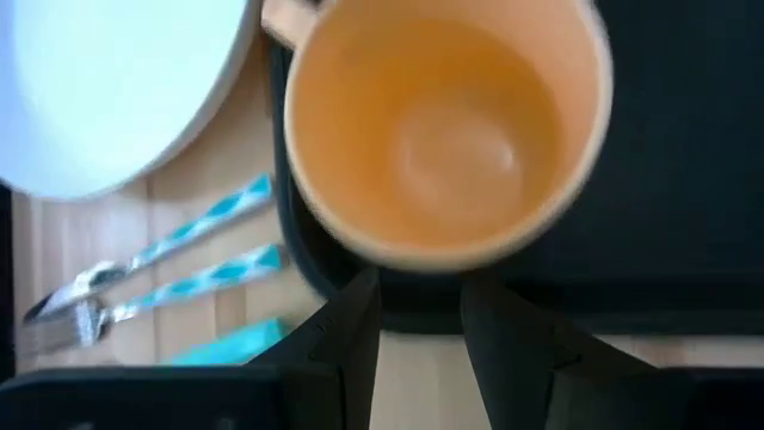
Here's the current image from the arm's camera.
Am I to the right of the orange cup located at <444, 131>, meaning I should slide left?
no
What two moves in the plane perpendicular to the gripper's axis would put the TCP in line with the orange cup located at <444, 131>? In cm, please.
Move 1.2 cm to the right and 3.6 cm up.
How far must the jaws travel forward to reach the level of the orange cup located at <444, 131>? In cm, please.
About 5.2 cm along the axis.
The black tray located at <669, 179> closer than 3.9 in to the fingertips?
no
